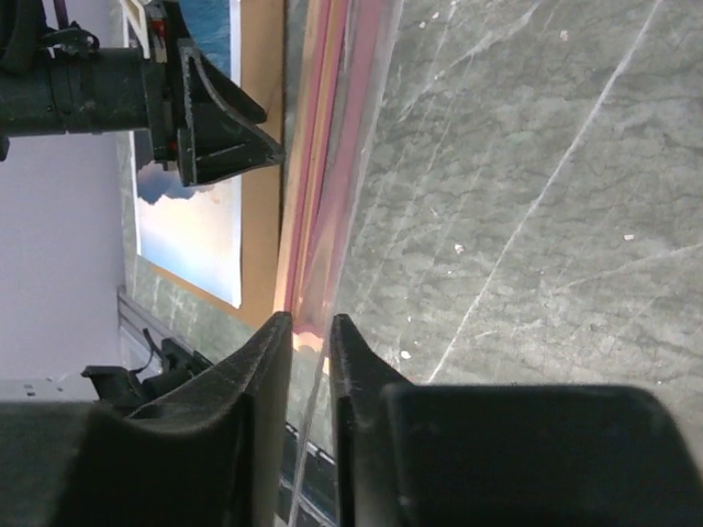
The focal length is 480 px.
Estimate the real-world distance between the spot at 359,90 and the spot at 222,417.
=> My estimate is 32.4 cm.
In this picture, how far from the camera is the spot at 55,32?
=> Roughly 28.7 cm.
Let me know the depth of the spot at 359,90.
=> It's roughly 35.1 cm from the lens.
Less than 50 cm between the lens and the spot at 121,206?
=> nope
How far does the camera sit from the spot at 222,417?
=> It's 6.4 cm away.
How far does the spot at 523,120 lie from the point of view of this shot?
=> The camera is 27.0 cm from the spot at 523,120.
